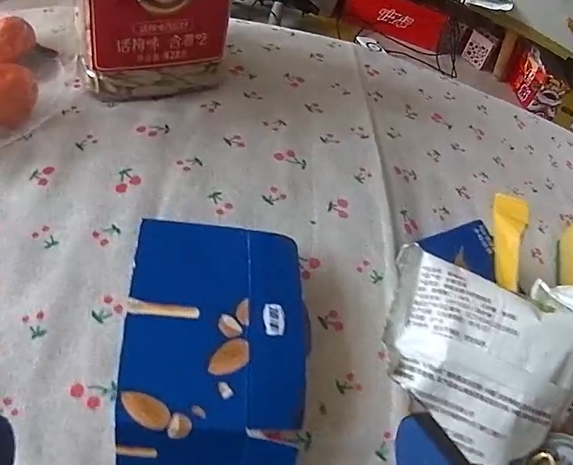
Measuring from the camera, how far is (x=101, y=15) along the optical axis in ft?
0.689

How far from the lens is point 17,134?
22.4 cm

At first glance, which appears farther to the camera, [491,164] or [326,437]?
[491,164]

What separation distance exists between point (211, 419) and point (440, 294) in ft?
0.314

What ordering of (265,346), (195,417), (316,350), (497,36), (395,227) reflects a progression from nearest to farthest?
(195,417) → (265,346) → (316,350) → (395,227) → (497,36)

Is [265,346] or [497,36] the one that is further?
[497,36]

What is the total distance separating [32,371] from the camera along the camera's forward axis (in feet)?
0.506

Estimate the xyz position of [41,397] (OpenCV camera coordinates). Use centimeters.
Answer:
(-9.3, 6.3, 14.9)

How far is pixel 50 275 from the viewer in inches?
7.12

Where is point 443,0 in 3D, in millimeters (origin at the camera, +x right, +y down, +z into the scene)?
(443, -627, 1071)

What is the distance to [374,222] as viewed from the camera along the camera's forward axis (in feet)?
0.808

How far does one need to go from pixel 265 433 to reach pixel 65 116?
206 mm

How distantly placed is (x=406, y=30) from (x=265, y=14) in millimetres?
393

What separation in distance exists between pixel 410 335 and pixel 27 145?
215 mm

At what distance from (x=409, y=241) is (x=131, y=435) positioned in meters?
0.175

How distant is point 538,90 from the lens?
1083 millimetres

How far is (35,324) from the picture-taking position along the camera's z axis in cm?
16.6

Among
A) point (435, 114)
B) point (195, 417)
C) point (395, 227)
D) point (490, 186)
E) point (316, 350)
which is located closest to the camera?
point (195, 417)

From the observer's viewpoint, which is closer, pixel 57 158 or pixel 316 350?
pixel 316 350

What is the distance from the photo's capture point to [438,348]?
0.516 ft

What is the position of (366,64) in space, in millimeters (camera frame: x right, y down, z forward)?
(68, -135, 350)

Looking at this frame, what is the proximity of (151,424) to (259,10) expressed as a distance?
3.402 feet

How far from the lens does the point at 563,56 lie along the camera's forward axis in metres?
1.055
